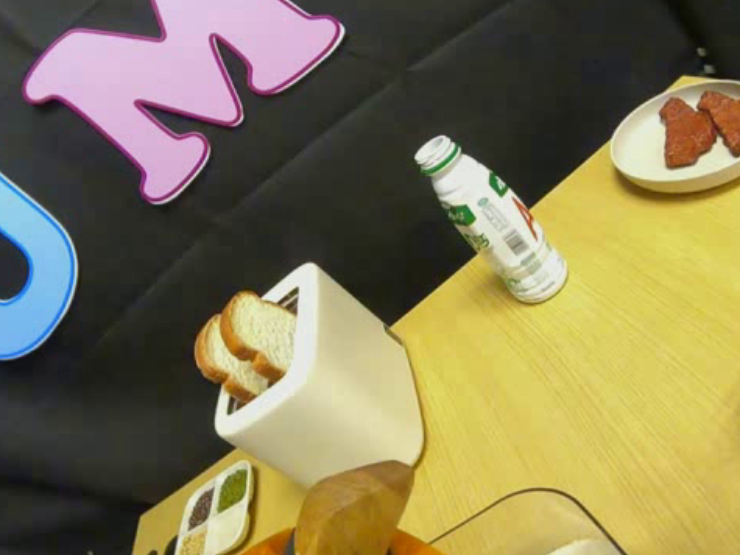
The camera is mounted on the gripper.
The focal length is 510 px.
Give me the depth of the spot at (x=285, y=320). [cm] 45.4 centimetres
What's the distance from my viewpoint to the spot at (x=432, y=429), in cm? 45.4 centimetres
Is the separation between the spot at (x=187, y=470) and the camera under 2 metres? Yes
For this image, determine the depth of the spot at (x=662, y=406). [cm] 29.8 centimetres
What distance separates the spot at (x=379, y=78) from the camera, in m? 0.640 metres
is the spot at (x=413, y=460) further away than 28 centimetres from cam Yes
